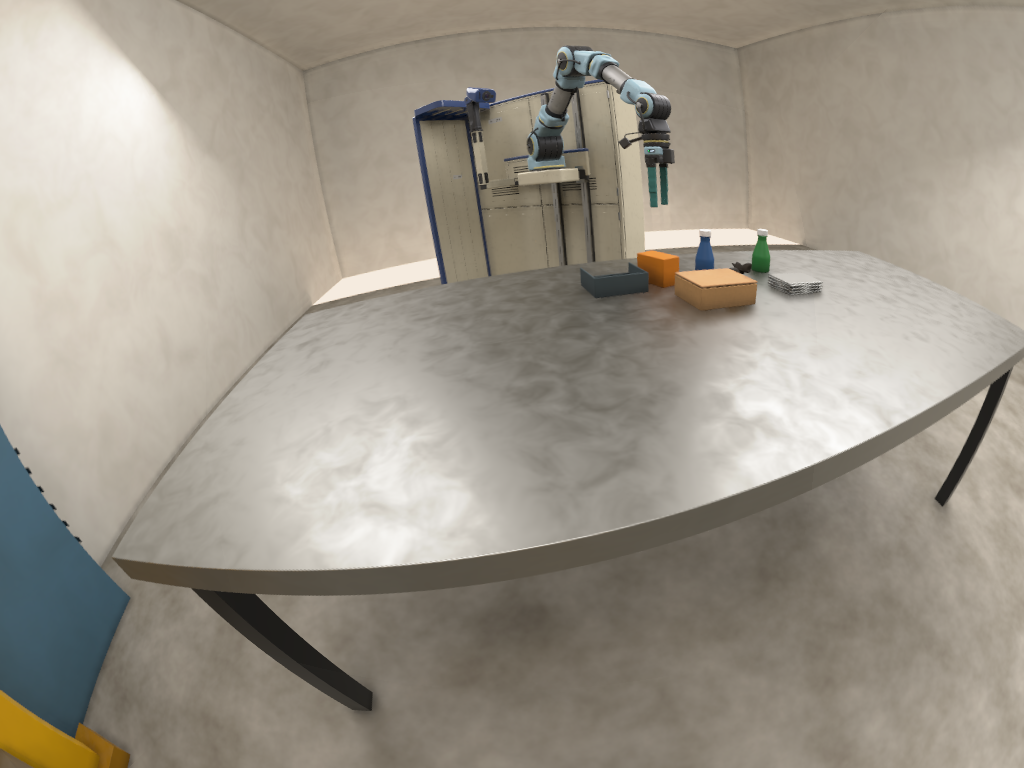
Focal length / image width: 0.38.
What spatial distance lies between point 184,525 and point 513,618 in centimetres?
90.3

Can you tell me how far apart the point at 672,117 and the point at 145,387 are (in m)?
7.671

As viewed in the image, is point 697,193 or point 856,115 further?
point 697,193

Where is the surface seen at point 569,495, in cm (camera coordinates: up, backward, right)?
(-11.2, -37.9, 5.8)

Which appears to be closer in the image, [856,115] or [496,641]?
[496,641]

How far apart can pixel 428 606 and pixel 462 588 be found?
12.3cm

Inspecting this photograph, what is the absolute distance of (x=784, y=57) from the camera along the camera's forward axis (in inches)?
140.24

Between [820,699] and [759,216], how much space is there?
25.091 feet

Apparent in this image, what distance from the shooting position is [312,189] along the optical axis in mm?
4812

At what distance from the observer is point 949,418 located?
1189mm

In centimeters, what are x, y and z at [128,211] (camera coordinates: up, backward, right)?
(114.3, -149.6, -254.2)

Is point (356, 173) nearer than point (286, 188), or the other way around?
point (286, 188)

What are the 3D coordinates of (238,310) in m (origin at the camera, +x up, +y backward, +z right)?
(0.678, -2.943, -2.524)

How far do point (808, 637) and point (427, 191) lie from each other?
83.51 inches

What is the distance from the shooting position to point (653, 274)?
36.33 inches

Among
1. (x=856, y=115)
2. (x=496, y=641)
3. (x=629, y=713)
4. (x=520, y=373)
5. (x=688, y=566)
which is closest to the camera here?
(x=520, y=373)

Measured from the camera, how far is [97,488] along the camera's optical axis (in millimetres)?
1184

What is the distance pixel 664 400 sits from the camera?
0.498 metres

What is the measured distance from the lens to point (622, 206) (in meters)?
1.376

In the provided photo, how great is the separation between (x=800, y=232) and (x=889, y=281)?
225.79 inches

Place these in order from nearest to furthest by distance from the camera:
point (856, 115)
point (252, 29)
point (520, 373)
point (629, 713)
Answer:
point (520, 373)
point (629, 713)
point (252, 29)
point (856, 115)

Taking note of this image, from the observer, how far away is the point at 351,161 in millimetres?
5053

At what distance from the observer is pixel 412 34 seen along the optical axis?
395.6cm
